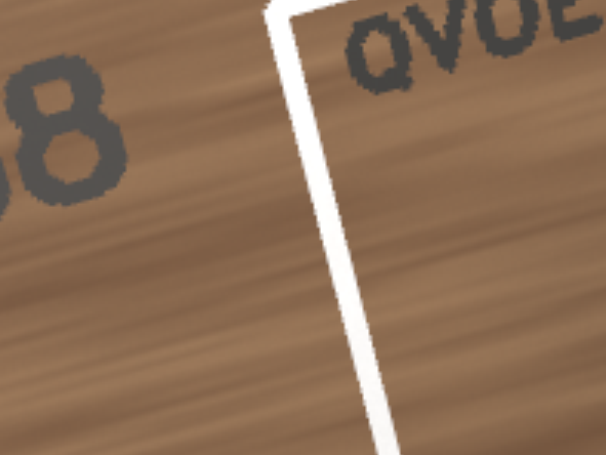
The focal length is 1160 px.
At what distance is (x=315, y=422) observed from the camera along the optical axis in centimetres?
16.0

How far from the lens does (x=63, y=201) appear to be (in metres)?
0.15

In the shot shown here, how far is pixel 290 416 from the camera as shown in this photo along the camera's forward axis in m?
0.16

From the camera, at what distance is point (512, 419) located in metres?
0.17

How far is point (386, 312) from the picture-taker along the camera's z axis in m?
0.16

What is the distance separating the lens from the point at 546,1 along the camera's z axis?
0.15 meters

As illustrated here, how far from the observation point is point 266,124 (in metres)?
0.15
